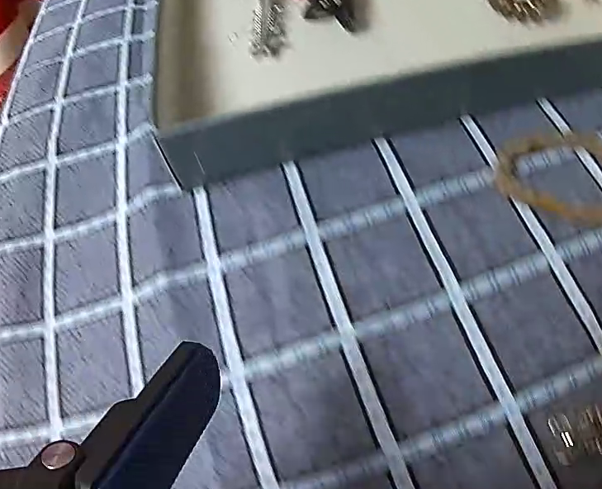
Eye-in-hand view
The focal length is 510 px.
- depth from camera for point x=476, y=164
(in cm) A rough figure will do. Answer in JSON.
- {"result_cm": 19}
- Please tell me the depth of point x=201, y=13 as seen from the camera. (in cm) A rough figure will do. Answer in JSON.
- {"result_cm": 28}
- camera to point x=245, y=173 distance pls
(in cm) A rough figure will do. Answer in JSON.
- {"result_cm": 21}
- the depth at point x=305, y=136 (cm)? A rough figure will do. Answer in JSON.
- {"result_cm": 20}
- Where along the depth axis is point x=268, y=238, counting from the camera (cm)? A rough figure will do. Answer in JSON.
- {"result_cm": 19}
